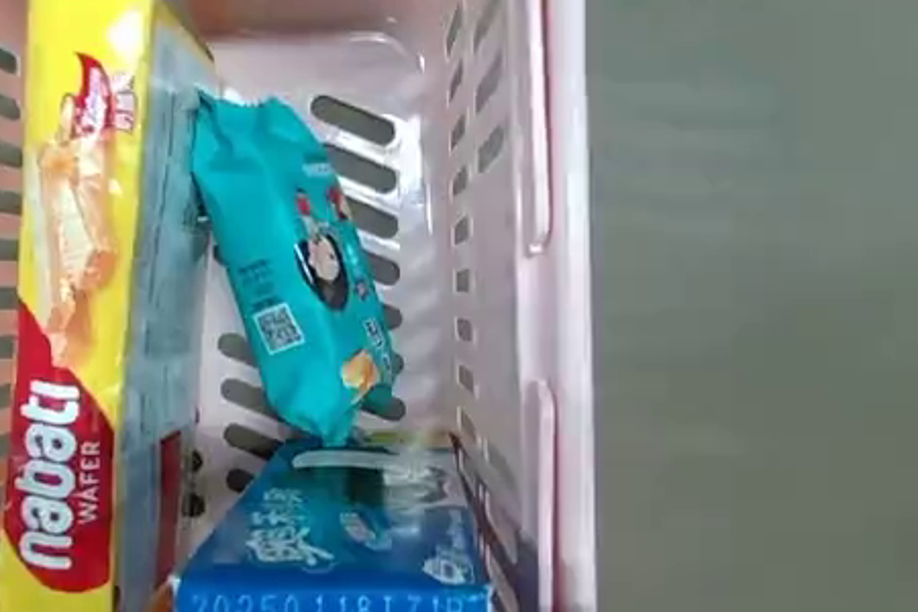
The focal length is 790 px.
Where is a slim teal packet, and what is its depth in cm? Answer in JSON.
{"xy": [292, 260], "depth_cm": 26.4}
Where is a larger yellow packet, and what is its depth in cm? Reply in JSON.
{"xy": [111, 239], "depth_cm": 21.6}
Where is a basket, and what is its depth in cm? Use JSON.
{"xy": [402, 1], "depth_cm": 28.5}
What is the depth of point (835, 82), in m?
0.316
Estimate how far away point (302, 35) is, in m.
0.303
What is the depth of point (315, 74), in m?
0.305
